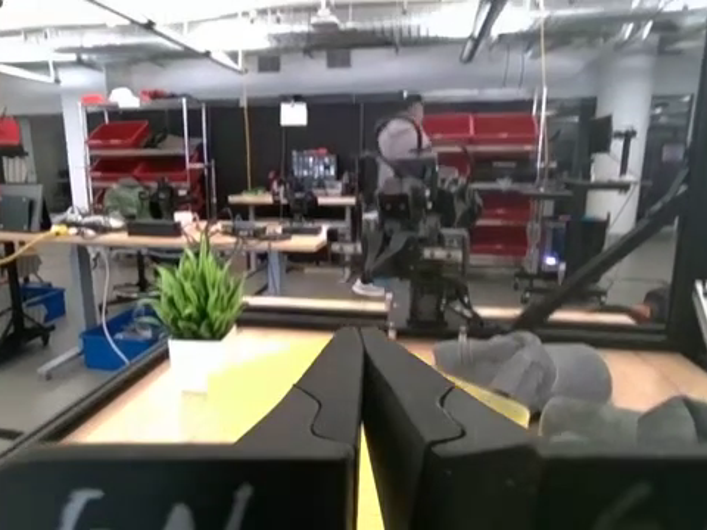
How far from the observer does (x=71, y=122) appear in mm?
4906

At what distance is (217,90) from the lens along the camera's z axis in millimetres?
4957

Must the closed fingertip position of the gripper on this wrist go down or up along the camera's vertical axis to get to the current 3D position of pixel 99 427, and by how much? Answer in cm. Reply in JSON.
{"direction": "down", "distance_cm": 15.1}

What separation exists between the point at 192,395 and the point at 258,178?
4.57 m

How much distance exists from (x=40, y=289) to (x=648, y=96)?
5145 mm

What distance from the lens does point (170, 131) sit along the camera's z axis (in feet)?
16.15

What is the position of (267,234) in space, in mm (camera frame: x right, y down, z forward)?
(-426, -148, 2317)

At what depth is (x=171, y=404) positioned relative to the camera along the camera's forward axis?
53.4 cm

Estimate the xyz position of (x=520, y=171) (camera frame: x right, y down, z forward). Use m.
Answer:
(1.367, -0.770, 4.041)

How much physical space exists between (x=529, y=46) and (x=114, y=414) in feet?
16.76

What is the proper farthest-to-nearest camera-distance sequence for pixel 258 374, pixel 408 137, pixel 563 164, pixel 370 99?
1. pixel 370 99
2. pixel 563 164
3. pixel 408 137
4. pixel 258 374

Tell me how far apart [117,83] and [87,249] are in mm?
3033

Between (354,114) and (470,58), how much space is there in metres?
1.22

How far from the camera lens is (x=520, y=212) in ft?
13.09

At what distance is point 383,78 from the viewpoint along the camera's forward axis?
4.84m

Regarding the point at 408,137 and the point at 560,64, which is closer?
the point at 408,137

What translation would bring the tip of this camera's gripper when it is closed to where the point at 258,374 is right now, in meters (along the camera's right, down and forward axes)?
(-0.103, 0.097, 0.390)

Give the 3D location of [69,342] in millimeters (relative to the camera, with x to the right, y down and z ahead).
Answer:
(-1917, 523, 3065)

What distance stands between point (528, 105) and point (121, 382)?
15.023 ft

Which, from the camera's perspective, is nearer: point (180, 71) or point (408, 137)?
point (408, 137)

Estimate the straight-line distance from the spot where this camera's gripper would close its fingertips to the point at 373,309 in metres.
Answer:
0.76

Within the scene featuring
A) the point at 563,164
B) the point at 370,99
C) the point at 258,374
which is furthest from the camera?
the point at 370,99

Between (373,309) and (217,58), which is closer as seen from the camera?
(373,309)

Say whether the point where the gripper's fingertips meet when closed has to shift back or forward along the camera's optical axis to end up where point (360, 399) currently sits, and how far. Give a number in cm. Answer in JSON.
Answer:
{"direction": "back", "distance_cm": 3.5}

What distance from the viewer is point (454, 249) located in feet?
1.94

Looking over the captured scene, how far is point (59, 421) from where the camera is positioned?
0.47 meters

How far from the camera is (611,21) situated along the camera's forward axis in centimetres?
444.7
